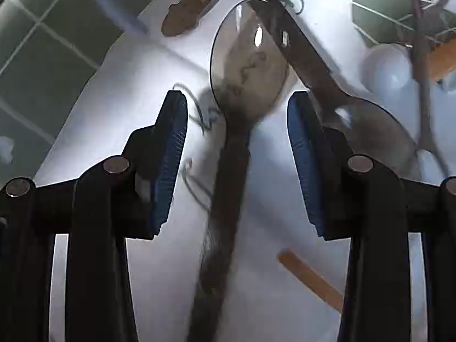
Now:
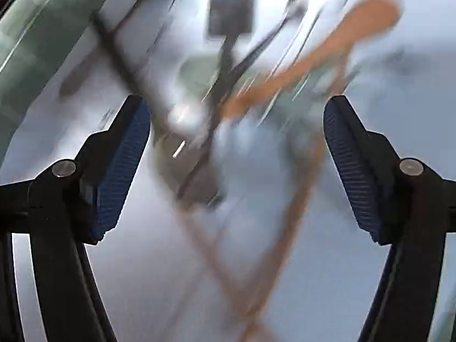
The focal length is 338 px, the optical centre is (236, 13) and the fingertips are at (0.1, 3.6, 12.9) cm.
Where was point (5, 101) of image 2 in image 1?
[70, 39]
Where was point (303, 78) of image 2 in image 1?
out of view
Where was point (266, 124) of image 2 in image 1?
out of view
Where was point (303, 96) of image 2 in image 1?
out of view
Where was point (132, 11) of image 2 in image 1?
out of view
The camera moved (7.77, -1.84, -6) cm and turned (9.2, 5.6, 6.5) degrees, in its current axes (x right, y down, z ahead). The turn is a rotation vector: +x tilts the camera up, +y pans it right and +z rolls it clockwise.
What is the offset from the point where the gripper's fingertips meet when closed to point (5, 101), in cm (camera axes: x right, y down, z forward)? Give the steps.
Same point in image 1: (70, 39)
Lens distortion: too large to triangulate
Depth by eye ≈ 21.1 cm
Right of the camera ≈ -17.9 cm
Down from the camera ≈ 6.8 cm
Offset = (right, down, depth) - fingertips = (-17.9, 6.8, 21.1) - (0.1, 3.6, 12.9) = (-18.0, 3.2, 8.2) cm
Between the fingers? no
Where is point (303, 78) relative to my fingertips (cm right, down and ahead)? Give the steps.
Same point in image 1: out of view, so can't triangulate
Depth by eye ≈ 20.2 cm
Right of the camera ≈ 4.2 cm
Down from the camera ≈ 4.0 cm
Offset = (right, down, depth) - fingertips = (4.2, 4.0, 20.2) - (0.1, 3.6, 12.9) = (4.1, 0.4, 7.3) cm
Between the fingers? no
